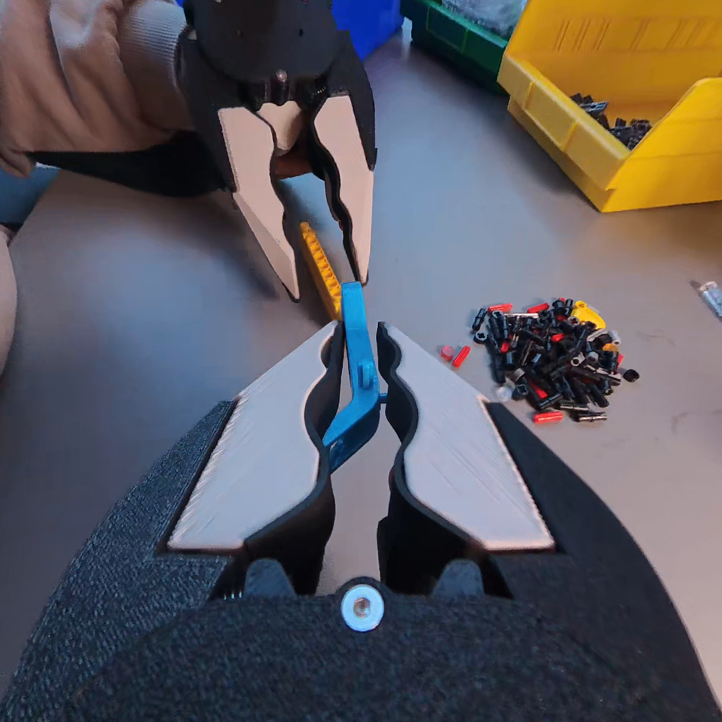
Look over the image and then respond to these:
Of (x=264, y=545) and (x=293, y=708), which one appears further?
(x=264, y=545)

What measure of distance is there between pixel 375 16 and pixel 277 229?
0.409 m

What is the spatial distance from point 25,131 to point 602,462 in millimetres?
433

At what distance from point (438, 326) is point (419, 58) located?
0.445m

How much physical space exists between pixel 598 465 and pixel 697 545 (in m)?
0.051

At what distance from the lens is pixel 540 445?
8.2cm

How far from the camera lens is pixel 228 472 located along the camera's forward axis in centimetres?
7.6

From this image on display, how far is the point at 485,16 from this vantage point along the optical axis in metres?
0.413

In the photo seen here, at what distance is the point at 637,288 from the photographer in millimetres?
271

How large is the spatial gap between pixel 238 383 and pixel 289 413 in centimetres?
13.0

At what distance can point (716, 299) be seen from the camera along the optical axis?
0.865 feet

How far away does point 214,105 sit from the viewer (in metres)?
0.194

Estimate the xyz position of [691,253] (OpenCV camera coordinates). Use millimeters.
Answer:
(261, -85, 297)

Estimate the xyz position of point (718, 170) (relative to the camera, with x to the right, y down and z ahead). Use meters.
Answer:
(0.287, -0.153, 0.302)

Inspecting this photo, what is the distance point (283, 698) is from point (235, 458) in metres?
0.044

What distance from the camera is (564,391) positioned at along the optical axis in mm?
213

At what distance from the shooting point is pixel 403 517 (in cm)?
7.4

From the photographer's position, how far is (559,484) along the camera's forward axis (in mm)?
73

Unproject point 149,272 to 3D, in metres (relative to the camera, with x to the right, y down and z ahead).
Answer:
(-0.140, -0.058, 0.253)
